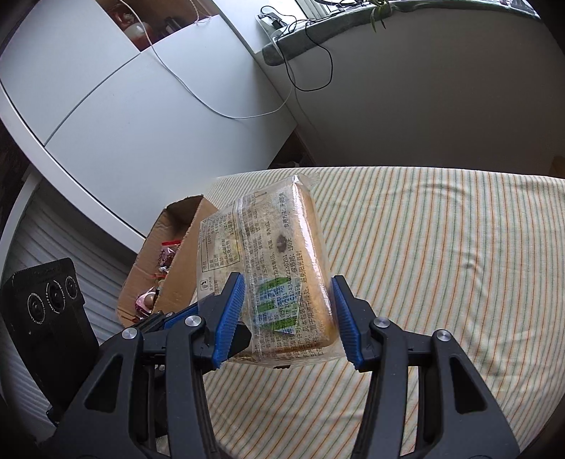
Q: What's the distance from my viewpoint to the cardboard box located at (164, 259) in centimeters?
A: 37.9
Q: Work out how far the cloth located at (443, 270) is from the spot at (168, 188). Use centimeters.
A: 52.7
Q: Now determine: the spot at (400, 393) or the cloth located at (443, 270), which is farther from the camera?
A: cloth located at (443, 270)
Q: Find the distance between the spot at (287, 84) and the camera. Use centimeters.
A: 60.1
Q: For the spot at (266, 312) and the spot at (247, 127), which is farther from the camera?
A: spot at (247, 127)
